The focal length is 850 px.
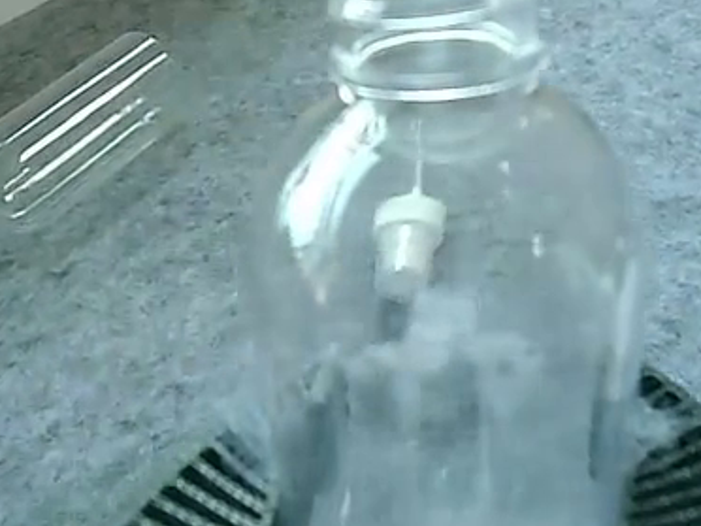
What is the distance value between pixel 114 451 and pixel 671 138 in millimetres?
219

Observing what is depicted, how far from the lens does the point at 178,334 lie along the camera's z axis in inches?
11.16

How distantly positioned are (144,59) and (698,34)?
0.26 m

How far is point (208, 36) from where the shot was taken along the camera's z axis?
43.9 centimetres

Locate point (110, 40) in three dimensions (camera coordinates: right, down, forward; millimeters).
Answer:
(-127, -118, 456)

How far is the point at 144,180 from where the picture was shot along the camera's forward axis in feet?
1.16

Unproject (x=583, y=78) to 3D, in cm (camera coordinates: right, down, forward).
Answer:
(9.6, -7.6, 34.7)

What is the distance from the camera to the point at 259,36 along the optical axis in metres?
0.43

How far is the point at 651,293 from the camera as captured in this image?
10.05 inches

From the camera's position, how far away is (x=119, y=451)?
0.827ft

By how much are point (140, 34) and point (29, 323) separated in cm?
20.9

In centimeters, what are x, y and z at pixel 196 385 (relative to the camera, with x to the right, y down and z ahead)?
(-4.7, 3.8, 26.5)

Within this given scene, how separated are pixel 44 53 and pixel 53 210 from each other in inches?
5.79

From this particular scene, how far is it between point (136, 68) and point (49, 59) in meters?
0.06

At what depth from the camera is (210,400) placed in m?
0.26

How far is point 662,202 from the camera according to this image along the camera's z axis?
283mm

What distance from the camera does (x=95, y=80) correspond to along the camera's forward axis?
16.80 inches

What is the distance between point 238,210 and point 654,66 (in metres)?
0.18
